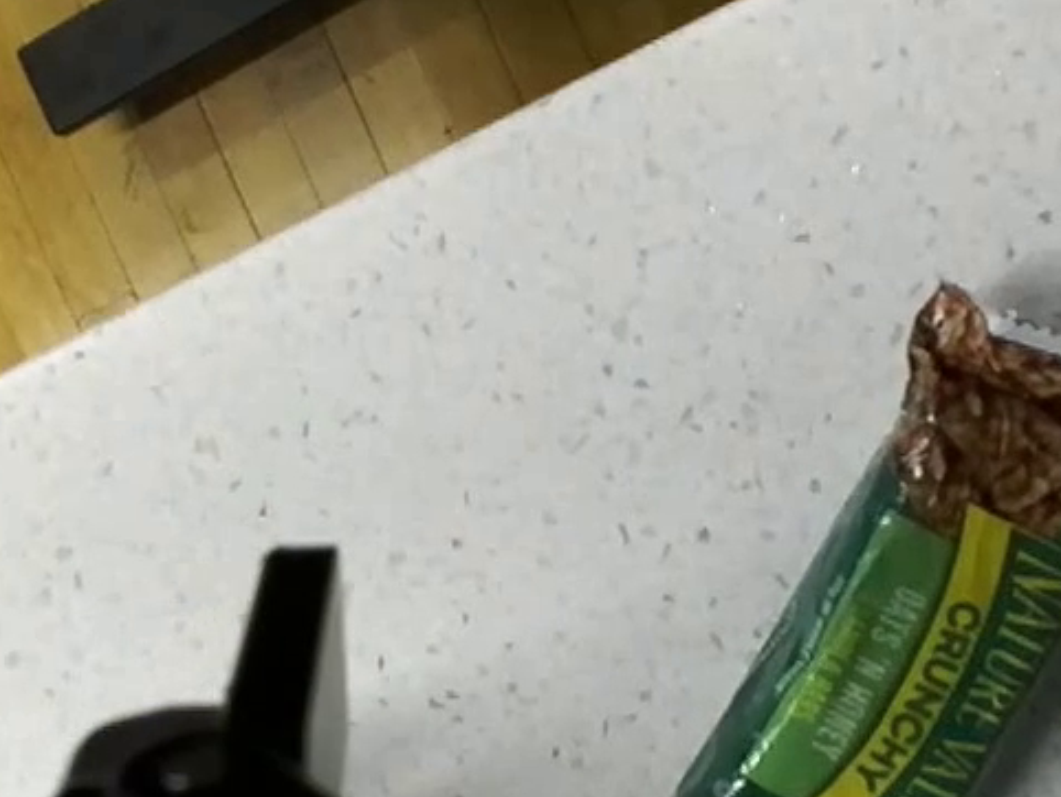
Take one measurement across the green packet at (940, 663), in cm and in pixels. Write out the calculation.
Real span ≈ 4.4 cm
Endpoints: (799, 580), (1025, 713)
Apparent span = √((1025 - 799)² + (713 - 580)²) = 262 px
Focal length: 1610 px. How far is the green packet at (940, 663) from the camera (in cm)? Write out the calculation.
Depth = focal length × real span / apparent span = 1610 × 4.4 / 262 = 27.0 cm
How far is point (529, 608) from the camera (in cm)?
31.9
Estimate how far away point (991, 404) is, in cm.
27.0
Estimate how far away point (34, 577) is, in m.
0.346
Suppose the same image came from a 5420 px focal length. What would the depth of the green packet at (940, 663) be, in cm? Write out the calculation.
Depth = focal length × real span / apparent span = 5420 × 4.4 / 262 = 91.0 cm
